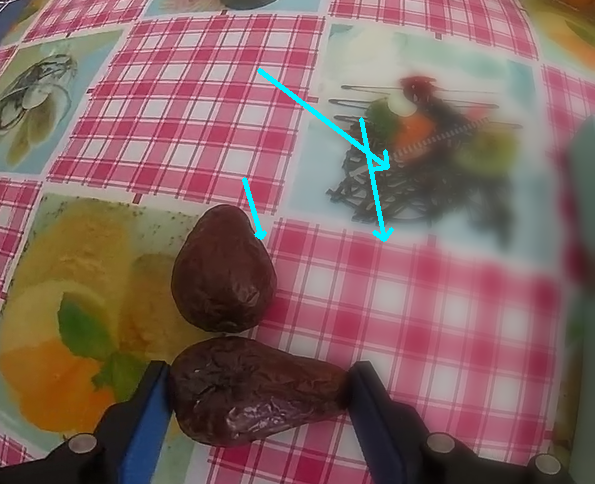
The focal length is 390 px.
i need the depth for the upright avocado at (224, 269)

11.6 centimeters

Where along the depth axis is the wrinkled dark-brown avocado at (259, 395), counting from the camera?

10.2 centimeters

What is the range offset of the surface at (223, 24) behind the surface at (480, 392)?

7.6 centimeters

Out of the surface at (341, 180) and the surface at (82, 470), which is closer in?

the surface at (82, 470)

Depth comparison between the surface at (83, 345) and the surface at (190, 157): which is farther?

the surface at (190, 157)

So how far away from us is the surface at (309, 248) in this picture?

14.5 centimeters

